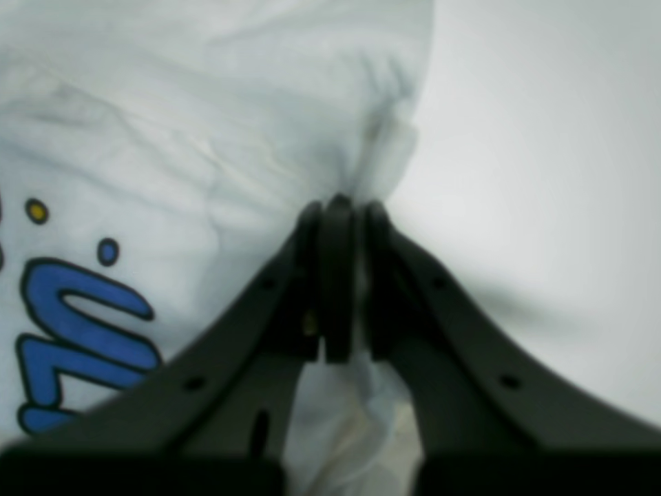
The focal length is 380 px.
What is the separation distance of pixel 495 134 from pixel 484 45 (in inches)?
1.60

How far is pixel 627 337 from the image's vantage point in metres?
0.187

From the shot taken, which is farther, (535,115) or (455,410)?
(535,115)

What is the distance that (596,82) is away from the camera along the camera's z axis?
0.555 feet

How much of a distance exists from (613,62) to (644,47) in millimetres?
16

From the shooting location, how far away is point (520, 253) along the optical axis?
0.608 ft

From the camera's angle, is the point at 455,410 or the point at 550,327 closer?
the point at 455,410

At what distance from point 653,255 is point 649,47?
3.92 inches

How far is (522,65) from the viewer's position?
0.171 metres

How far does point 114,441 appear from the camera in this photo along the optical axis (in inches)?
1.94

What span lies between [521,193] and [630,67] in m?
0.075

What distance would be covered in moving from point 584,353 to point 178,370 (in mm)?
206

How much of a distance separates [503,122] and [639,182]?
7.5 centimetres

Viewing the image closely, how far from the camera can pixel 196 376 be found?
62 millimetres

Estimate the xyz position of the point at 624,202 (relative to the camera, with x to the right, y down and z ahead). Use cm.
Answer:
(14.6, -2.2, 17.7)

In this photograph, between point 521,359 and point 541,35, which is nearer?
point 521,359

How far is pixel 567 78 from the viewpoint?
0.558 feet

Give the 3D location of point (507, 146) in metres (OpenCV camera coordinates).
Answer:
(0.086, -0.049, 0.178)

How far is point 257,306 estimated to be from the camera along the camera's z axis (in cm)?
7.9

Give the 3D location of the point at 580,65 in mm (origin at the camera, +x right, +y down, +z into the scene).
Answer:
(117, -85, 169)

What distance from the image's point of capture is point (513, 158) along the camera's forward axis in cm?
17.8
